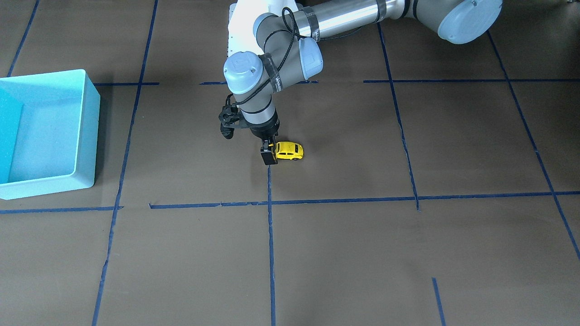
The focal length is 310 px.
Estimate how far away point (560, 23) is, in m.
1.17
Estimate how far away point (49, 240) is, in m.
0.78
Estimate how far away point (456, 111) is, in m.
0.98
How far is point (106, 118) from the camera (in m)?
0.92
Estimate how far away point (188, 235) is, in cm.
78.9
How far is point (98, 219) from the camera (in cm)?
79.5
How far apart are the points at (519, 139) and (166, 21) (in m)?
1.20
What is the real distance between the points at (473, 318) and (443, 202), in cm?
28.7
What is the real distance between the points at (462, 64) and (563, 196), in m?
0.50
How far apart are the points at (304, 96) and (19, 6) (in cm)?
103.1
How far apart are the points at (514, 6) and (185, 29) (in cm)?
122.7
